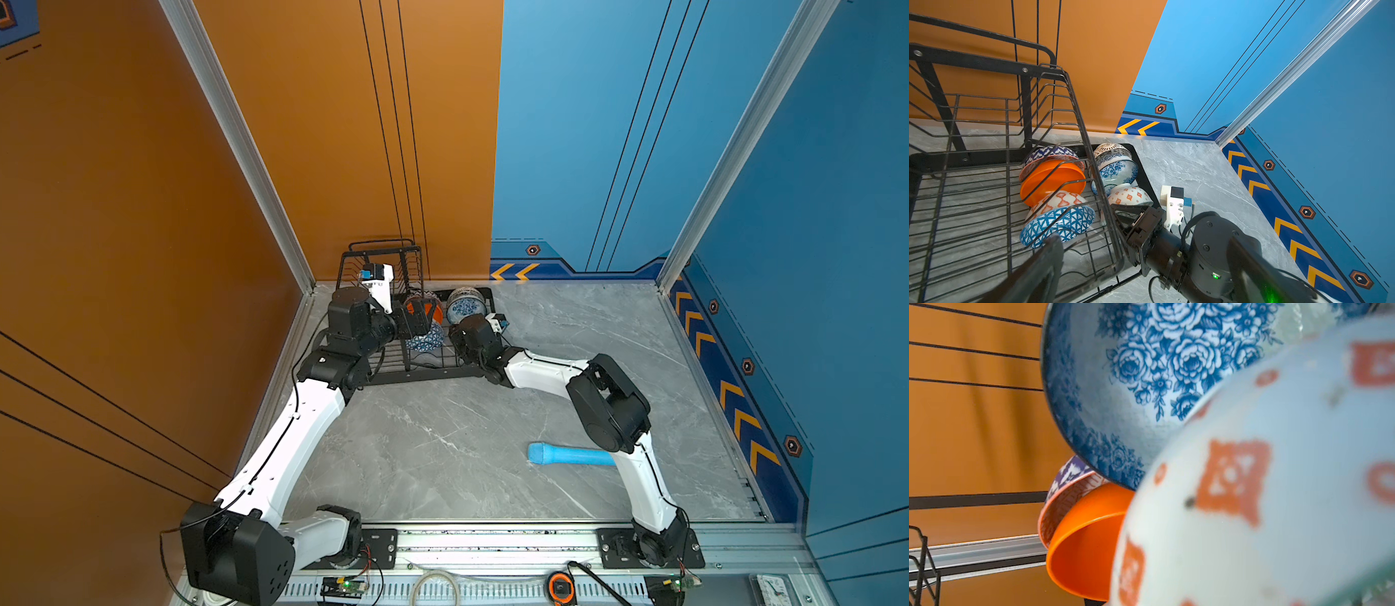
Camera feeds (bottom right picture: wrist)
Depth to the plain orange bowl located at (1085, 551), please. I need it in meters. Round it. Maybe 0.22 meters.
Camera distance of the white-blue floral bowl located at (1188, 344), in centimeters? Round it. I'd estimate 16 centimeters.
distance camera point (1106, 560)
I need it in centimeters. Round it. The camera is 23 centimeters from point (1106, 560).
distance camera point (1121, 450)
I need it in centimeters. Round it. 15 centimeters from the camera.
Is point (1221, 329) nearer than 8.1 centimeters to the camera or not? no
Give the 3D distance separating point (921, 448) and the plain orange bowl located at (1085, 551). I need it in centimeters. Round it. approx 30 centimeters
